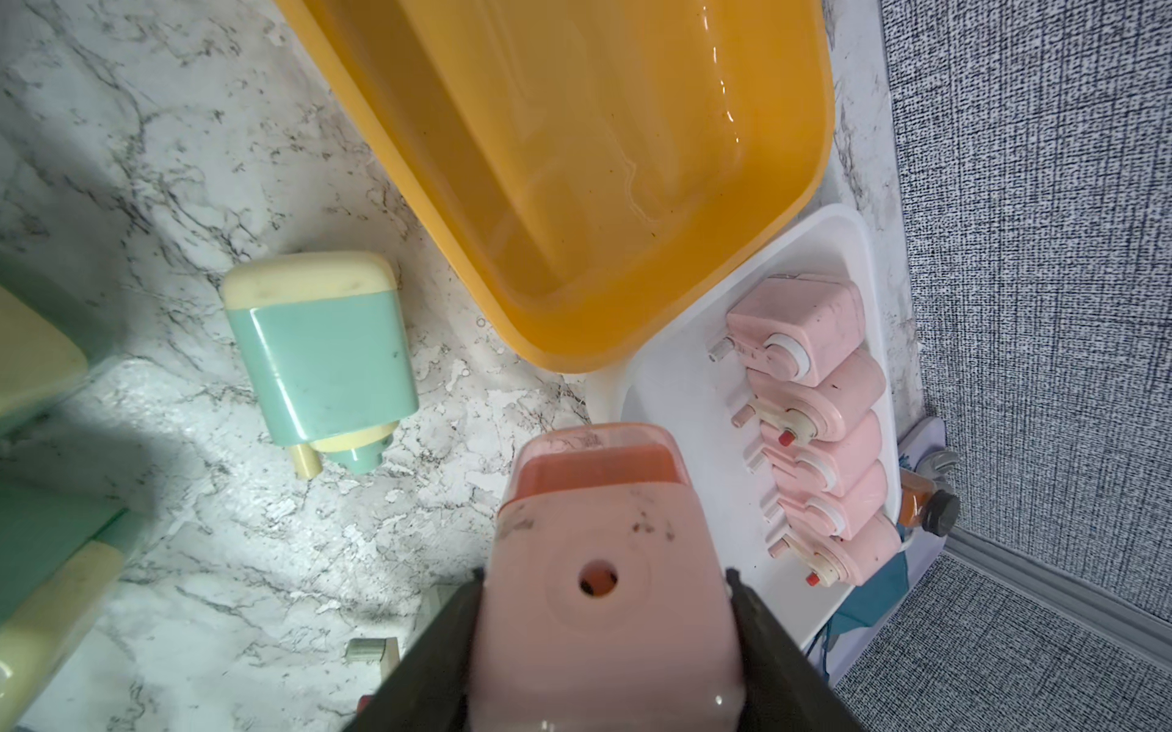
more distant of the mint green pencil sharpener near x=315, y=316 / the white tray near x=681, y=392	white tray
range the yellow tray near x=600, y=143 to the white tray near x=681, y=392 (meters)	0.18
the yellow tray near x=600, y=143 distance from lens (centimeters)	26
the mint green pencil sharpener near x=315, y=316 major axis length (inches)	3
